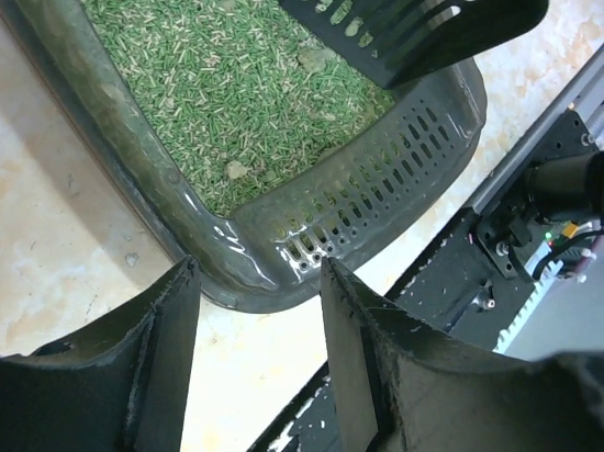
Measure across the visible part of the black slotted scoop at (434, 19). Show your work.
Real size ≈ 12.6 cm
Opposite edges: (297, 19), (540, 19)
Apparent size = 540 − 297 = 243 px
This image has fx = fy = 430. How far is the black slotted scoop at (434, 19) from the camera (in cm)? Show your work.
Distance = focal length × real size ÷ apparent size = 430 × 12.6 ÷ 243 = 22.3 cm
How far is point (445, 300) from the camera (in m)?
0.387
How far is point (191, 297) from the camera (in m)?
0.133
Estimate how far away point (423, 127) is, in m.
0.293
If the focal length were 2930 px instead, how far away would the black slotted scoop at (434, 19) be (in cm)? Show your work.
Distance = focal length × real size ÷ apparent size = 2930 × 12.6 ÷ 243 = 151.9 cm
